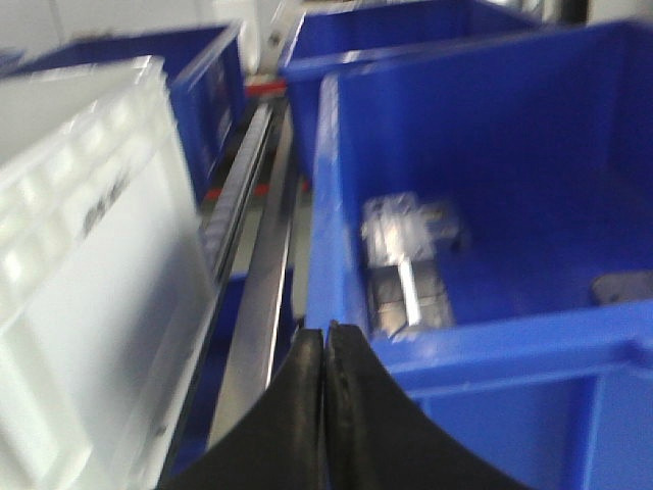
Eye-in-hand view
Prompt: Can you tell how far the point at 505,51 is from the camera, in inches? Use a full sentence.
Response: The distance from the camera to the point at 505,51 is 21.5 inches.

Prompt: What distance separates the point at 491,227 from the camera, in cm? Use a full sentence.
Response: In camera coordinates, the point at 491,227 has a depth of 53.7 centimeters.

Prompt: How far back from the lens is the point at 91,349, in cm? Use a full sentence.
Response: From the viewpoint of this photo, the point at 91,349 is 29.9 centimeters away.

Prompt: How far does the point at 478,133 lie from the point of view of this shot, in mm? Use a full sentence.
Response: From where the picture was taken, the point at 478,133 is about 584 millimeters away.

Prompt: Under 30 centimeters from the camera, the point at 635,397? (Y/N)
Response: Y

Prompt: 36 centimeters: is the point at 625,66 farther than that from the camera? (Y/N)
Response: Y

